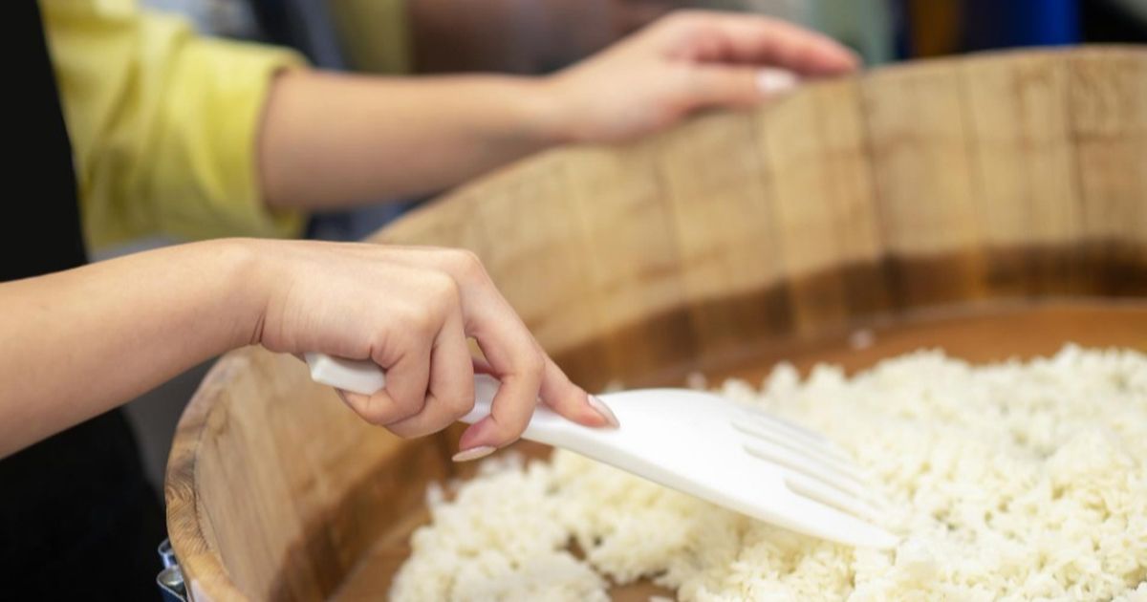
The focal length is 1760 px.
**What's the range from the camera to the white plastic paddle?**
716 millimetres

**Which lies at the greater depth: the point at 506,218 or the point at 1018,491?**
The point at 506,218

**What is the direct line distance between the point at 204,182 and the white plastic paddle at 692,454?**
363 millimetres

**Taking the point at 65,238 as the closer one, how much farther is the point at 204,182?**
133 millimetres

